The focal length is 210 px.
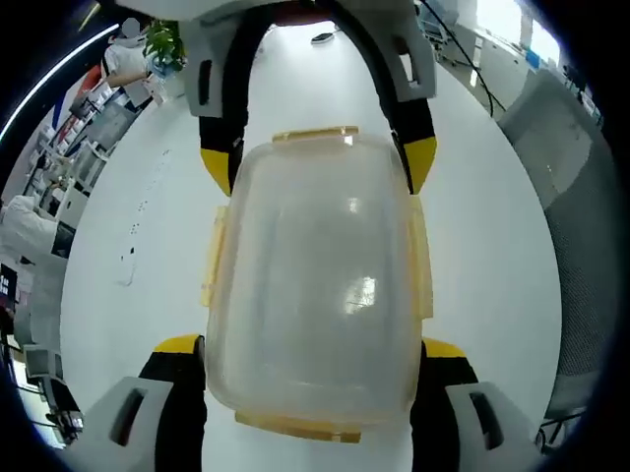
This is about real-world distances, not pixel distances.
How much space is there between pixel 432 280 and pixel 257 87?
46.7cm

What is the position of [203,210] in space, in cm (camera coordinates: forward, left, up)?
(22.9, 13.4, 3.9)

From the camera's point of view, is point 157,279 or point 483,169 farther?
point 157,279

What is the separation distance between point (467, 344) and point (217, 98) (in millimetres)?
241

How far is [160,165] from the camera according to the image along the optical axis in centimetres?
31.0

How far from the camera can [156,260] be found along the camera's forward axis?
0.219 meters

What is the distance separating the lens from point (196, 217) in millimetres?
228

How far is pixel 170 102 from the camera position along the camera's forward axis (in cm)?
51.0

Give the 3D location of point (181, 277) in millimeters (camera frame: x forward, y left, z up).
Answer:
(200, 147, -39)

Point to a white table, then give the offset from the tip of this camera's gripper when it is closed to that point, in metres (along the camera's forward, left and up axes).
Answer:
[491,256], offset (0.019, -0.173, 0.038)

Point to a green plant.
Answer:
(162,45)

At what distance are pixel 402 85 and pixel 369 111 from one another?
209 millimetres

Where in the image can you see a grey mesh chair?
(580,226)

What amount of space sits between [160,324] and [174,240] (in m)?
0.106

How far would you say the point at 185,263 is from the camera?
20.6 cm

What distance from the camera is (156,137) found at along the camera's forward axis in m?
0.393

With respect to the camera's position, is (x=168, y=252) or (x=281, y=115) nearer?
(x=168, y=252)

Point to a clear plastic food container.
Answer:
(315, 285)

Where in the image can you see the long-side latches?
[422,266]

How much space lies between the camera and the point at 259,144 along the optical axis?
25.4cm

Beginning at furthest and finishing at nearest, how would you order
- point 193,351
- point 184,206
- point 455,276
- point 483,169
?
point 184,206, point 483,169, point 455,276, point 193,351

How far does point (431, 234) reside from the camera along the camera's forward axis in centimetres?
16.5
